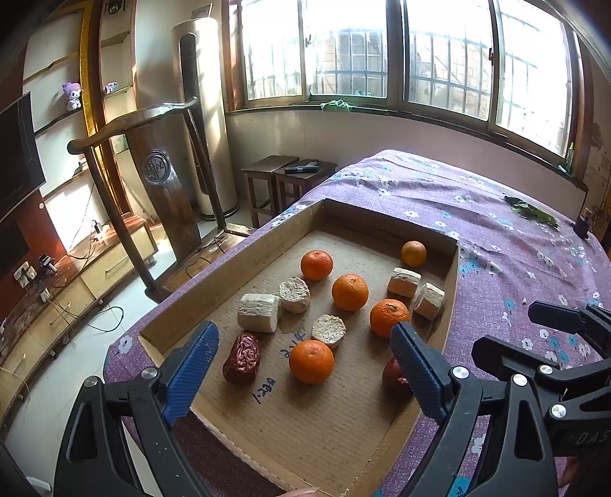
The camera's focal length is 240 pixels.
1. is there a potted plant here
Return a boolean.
false
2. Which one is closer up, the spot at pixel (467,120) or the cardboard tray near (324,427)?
the cardboard tray near (324,427)
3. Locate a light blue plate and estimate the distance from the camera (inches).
I can't find the light blue plate in this picture.
